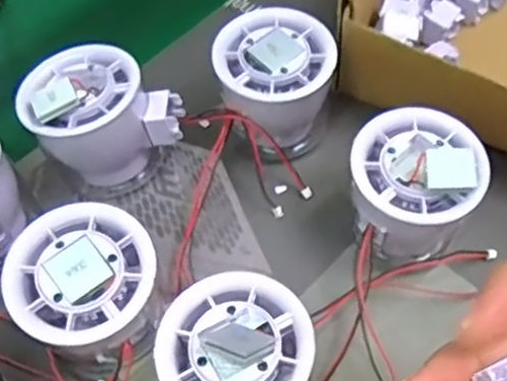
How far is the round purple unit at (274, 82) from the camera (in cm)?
32.7
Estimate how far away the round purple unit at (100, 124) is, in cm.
32.0
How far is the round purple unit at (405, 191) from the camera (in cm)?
29.5
